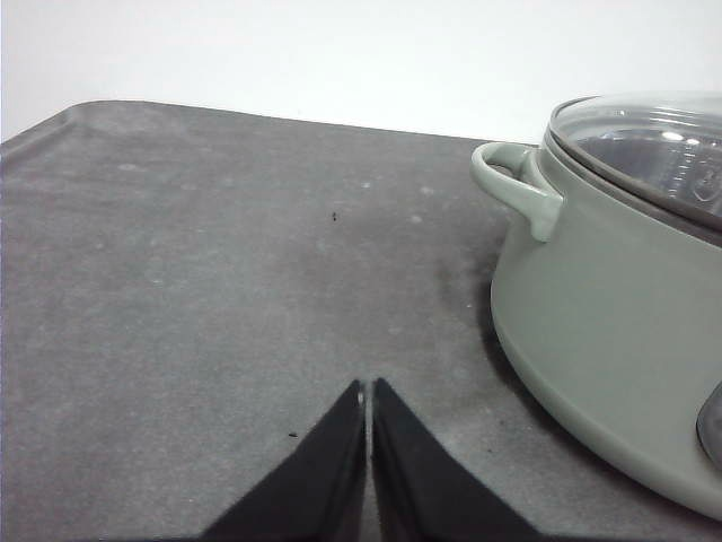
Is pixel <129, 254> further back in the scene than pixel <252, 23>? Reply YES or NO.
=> NO
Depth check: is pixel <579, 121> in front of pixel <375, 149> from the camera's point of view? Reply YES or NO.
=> YES
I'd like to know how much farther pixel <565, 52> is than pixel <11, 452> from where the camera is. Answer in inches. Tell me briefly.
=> by 17.3 in
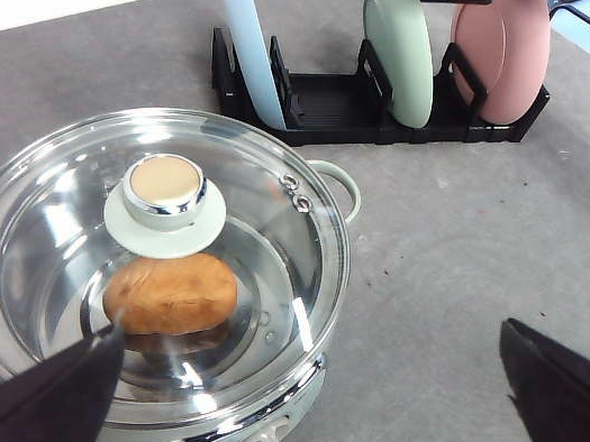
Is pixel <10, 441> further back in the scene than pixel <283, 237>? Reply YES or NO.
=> NO
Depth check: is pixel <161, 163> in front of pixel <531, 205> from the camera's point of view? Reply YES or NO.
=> YES
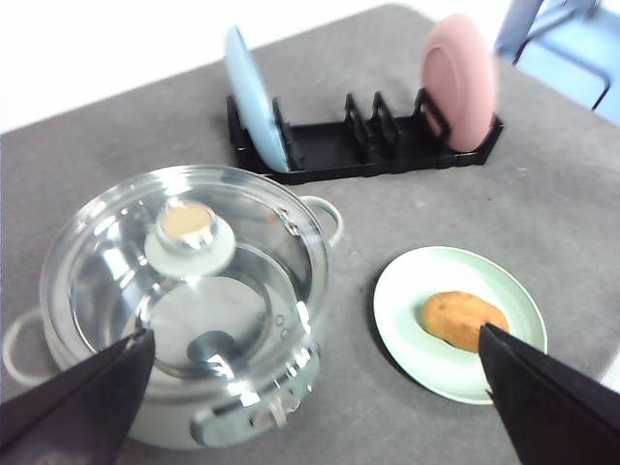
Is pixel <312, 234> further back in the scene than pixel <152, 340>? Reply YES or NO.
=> YES
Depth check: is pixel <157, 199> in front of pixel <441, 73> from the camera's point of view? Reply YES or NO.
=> YES
